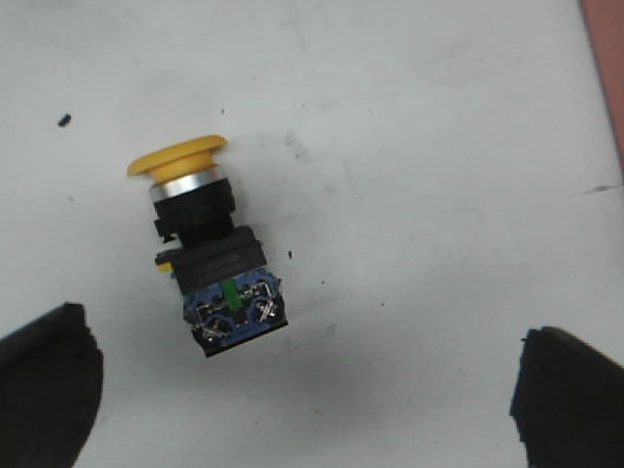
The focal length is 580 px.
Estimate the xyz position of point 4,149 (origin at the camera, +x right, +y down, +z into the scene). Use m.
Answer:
(-0.117, -0.032, 0.224)

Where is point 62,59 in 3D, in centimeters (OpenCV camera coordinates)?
(-9.7, -6.8, 22.8)

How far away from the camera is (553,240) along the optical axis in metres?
0.262

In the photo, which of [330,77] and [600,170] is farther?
[600,170]

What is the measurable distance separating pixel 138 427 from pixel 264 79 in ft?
0.485

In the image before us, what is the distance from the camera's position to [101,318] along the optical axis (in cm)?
22.8

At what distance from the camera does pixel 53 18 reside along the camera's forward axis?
8.99 inches

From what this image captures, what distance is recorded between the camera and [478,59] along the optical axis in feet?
0.850

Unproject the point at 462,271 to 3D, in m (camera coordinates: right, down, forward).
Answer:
(0.066, 0.016, 0.255)

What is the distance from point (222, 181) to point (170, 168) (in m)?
0.019

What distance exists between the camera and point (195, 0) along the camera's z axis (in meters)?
0.238

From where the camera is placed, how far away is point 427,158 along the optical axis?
25.3 centimetres

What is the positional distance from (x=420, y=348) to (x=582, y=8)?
6.82 inches

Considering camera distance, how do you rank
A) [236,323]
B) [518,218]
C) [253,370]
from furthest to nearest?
[518,218] > [253,370] > [236,323]

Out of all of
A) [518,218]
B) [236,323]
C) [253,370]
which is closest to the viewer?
[236,323]

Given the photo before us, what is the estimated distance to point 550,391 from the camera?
0.091 metres

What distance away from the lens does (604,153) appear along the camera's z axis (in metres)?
0.268

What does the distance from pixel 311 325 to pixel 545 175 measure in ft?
0.414

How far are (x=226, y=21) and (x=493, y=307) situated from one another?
168mm

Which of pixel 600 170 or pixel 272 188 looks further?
pixel 600 170

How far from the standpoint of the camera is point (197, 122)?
0.237m

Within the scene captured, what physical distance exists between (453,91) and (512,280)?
8.8 cm

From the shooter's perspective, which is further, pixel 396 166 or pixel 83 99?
pixel 396 166
